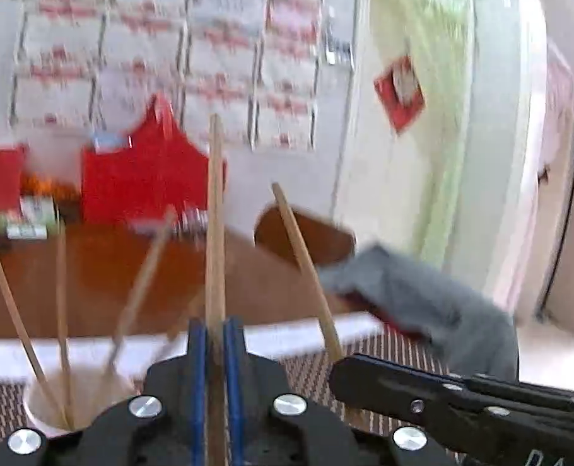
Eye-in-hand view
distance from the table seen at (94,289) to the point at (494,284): 2.31 m
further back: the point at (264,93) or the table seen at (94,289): The point at (264,93)
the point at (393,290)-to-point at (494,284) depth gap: 1.41 m
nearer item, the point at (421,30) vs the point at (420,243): The point at (421,30)
